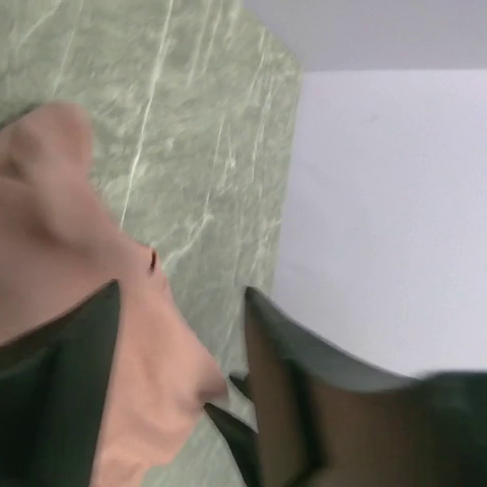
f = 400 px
| fingertip plane to the cloth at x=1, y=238 (metres) | 0.025 |
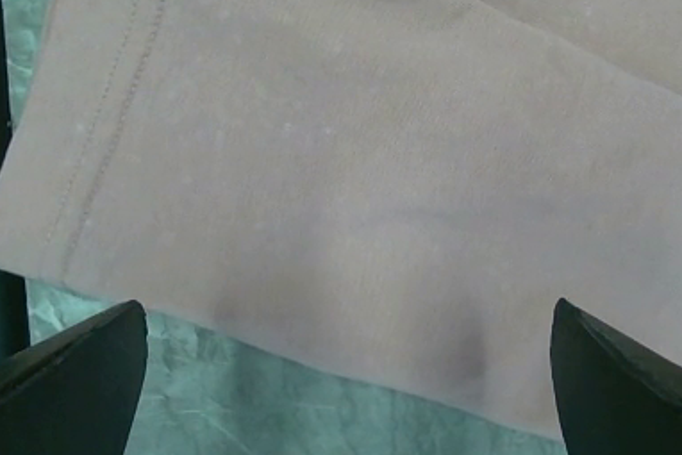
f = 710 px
| fingertip plane to the cloth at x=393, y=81 (metres) | 0.074 |
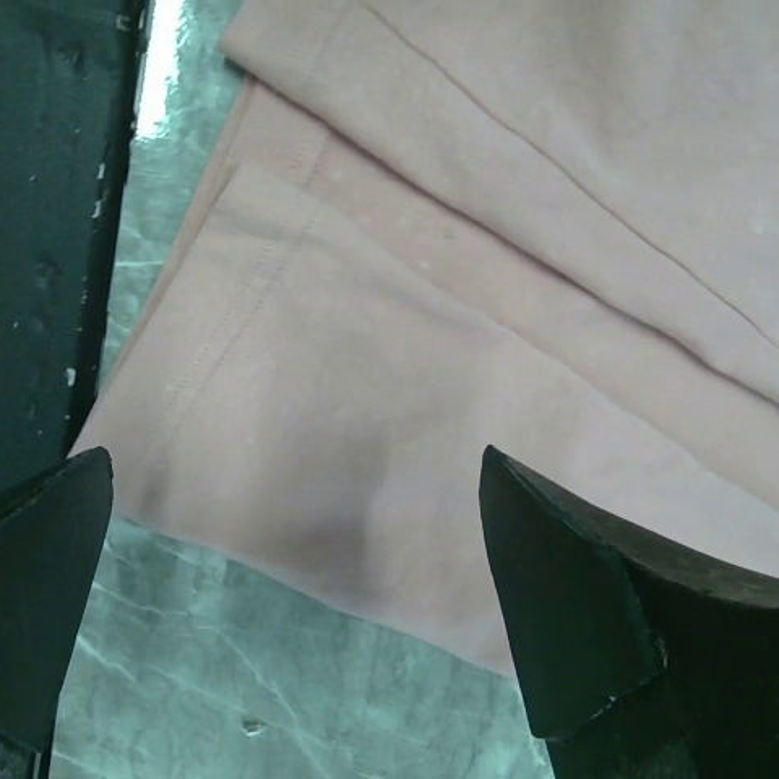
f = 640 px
| fingertip plane to the cloth at x=340, y=336 (metres) | 0.063 |
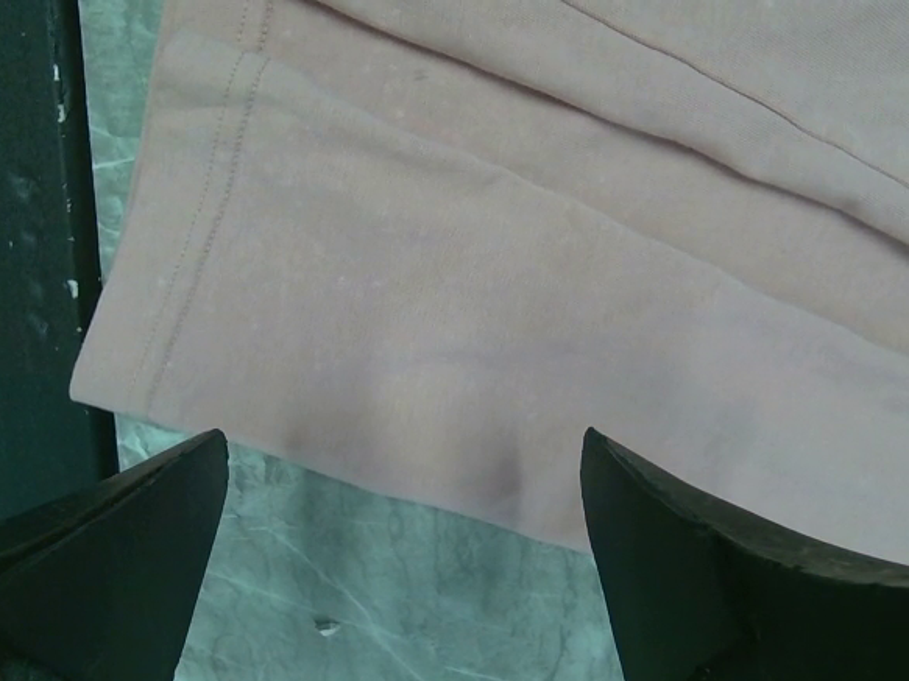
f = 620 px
| fingertip plane to the cloth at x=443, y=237 (metres) | 0.075 |
